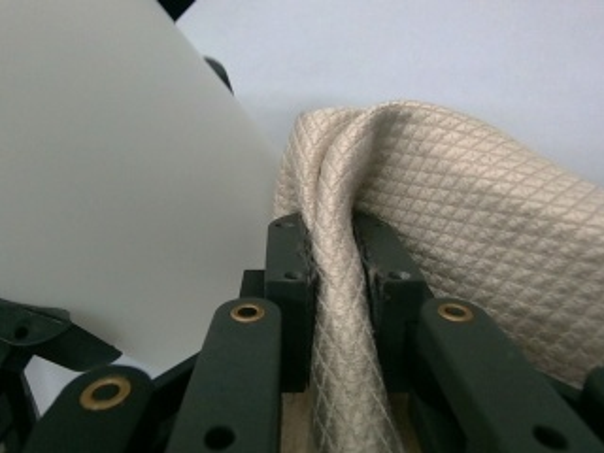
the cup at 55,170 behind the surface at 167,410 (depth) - 5.0 cm
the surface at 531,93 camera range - 15.4 cm
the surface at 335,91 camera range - 22.2 cm
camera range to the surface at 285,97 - 24.5 cm
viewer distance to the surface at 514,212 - 8.7 cm
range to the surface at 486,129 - 9.5 cm
